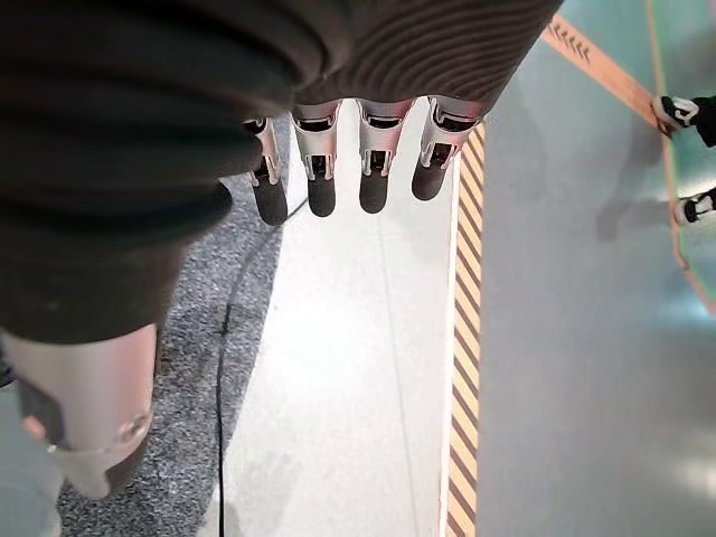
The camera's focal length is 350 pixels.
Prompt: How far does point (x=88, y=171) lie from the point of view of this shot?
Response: 4.4 centimetres, roughly.

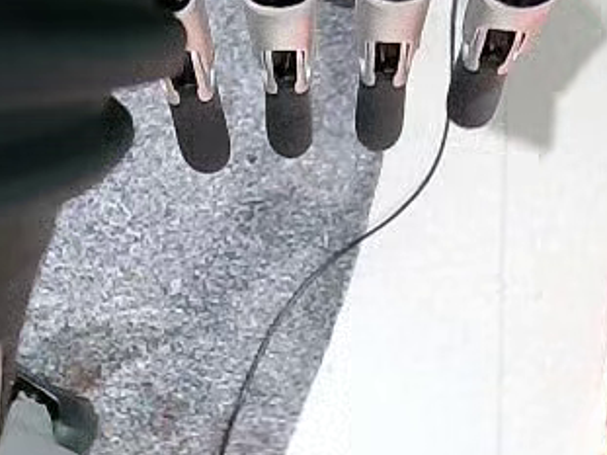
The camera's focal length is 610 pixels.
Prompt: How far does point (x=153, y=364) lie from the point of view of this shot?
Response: 57.8 centimetres, roughly.

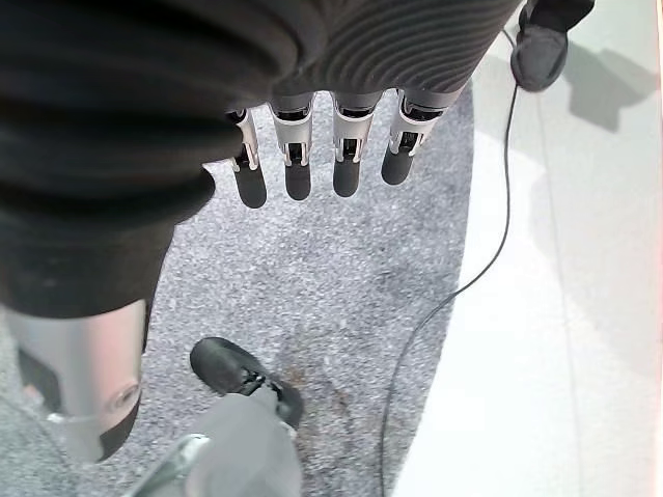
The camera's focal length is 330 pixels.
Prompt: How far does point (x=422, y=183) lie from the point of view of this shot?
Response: 69.7 centimetres, roughly.

